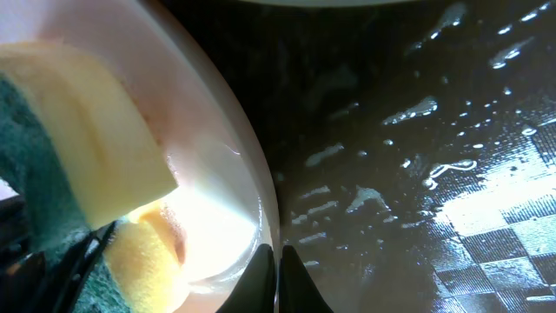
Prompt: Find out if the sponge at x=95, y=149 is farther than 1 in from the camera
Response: Yep.

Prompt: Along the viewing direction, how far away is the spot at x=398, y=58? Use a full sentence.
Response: In camera coordinates, the spot at x=398, y=58 has a depth of 65 mm.

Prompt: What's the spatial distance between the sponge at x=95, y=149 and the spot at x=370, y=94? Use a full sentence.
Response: The direct distance between the sponge at x=95, y=149 and the spot at x=370, y=94 works out to 75 mm.

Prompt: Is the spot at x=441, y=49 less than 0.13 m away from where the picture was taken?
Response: Yep.

